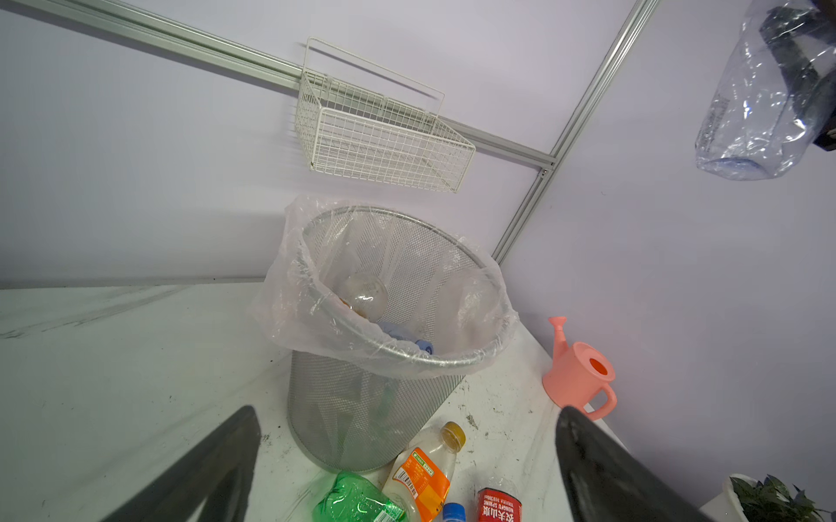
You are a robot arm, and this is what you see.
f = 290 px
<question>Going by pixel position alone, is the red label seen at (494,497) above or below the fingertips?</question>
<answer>below</answer>
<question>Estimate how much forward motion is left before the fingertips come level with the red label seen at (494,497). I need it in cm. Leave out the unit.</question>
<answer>16.3</answer>
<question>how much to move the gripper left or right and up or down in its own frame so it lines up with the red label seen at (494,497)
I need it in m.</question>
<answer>right: 0.121, then down: 0.376</answer>
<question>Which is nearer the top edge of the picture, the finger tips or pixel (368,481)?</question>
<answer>the finger tips</answer>
